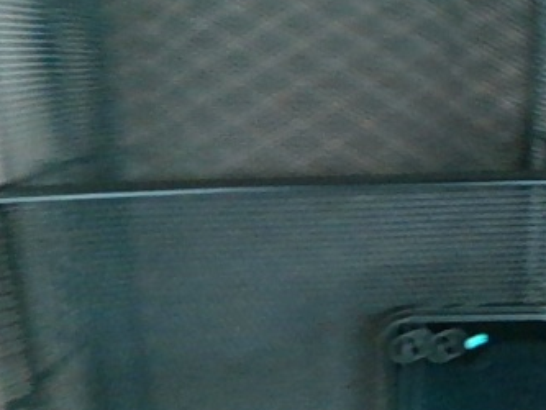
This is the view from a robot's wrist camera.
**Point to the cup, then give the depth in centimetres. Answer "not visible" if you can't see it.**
not visible

**What distance is the small squarish black phone at x=476, y=405 from the camera at? Answer "not visible" if you can't see it.**
I'd estimate 24.1 cm.

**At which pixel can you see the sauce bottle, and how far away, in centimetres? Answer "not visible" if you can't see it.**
not visible

